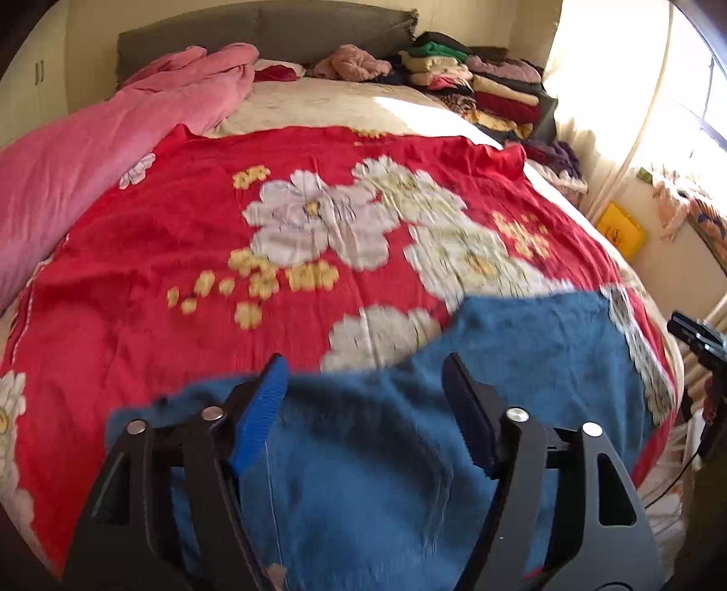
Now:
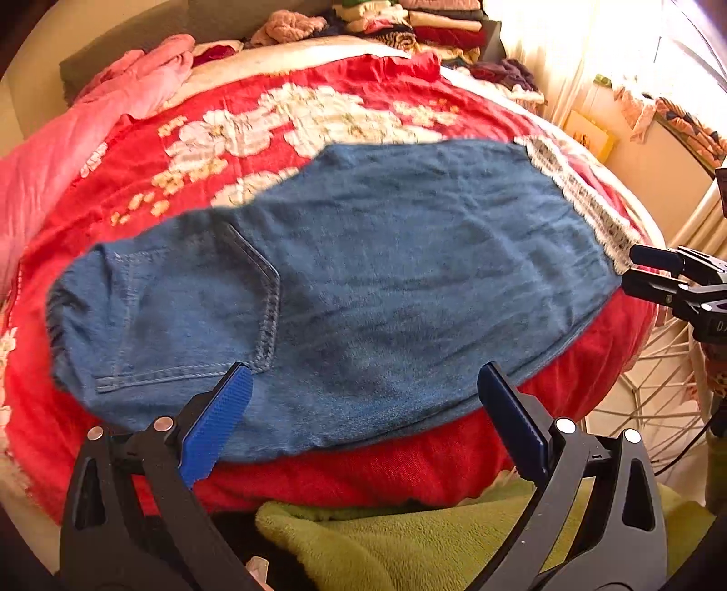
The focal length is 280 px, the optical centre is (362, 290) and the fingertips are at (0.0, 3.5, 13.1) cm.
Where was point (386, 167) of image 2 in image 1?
[522, 338]
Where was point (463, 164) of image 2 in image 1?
[573, 334]
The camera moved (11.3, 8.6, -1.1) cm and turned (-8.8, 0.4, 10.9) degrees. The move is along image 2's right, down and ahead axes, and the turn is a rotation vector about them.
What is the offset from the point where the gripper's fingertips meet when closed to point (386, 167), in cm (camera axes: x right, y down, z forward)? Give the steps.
In image 1: (522, 338)
Lens distortion: too large to triangulate
Depth ≈ 21.1 cm
Right of the camera ≈ 1.9 cm
Down from the camera ≈ -10.0 cm
From the fingertips = (right, down, depth) - fingertips = (1.9, -10.0, 21.1) - (0.0, 3.5, 13.1) = (1.9, -13.5, 8.0) cm
If I closed now, would that point be between the fingertips? no
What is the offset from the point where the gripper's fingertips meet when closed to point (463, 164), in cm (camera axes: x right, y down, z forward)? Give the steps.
In image 1: (573, 334)
Lens distortion: too large to triangulate
Depth ≈ 22.6 cm
Right of the camera ≈ 9.2 cm
Down from the camera ≈ -11.5 cm
From the fingertips = (right, down, depth) - fingertips = (9.2, -11.5, 22.6) - (0.0, 3.5, 13.1) = (9.2, -15.0, 9.5) cm
If I closed now, would that point be between the fingertips? no
